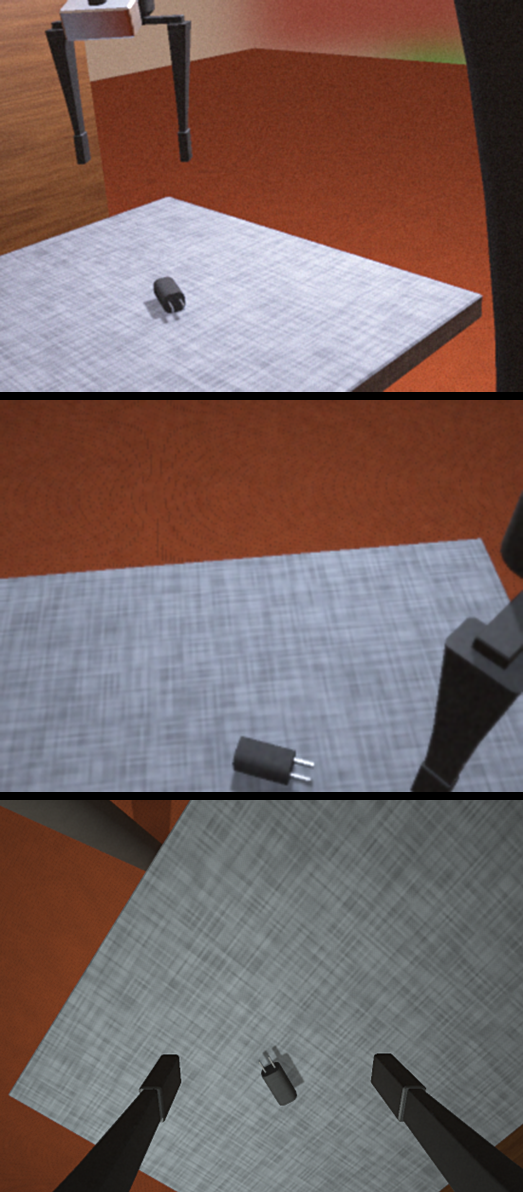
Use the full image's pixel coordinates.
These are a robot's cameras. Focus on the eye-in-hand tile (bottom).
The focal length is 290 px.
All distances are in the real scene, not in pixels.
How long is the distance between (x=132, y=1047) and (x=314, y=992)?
0.745 ft

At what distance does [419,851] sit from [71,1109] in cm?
50.3

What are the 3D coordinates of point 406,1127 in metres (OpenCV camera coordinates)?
(0.190, 0.174, 0.386)

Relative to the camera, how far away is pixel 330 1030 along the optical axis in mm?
347

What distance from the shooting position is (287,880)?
30.3 centimetres

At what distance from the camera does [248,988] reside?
0.33 metres

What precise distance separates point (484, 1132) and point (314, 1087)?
0.24 m

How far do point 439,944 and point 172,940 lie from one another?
0.29m

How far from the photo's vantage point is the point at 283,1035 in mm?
347

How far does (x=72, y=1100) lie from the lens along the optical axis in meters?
0.36

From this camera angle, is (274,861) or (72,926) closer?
(274,861)

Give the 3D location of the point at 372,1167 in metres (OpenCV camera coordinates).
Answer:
(0.153, 0.236, 0.401)

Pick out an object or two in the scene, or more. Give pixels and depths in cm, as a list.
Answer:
- plug [278,1083]: 33.5 cm

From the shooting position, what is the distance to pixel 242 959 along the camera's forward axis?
1.056 ft

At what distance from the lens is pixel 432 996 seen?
13.40 inches

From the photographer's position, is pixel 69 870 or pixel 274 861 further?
pixel 69 870

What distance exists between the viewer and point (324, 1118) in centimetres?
37.8

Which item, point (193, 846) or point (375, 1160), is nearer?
point (193, 846)
